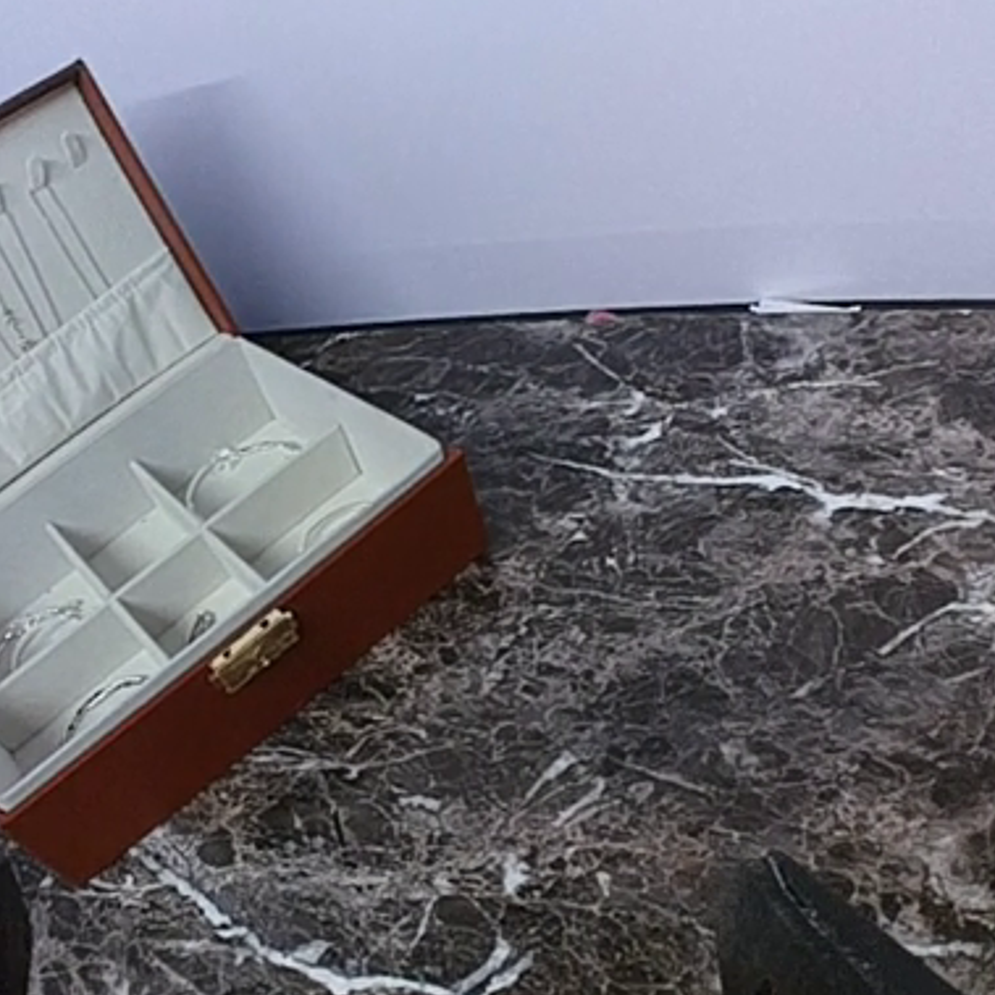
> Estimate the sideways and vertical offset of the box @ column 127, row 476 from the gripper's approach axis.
You'd move 5.1 inches to the left and 4.7 inches down.
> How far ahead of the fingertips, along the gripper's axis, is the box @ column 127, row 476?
13.8 inches in the pointing direction.
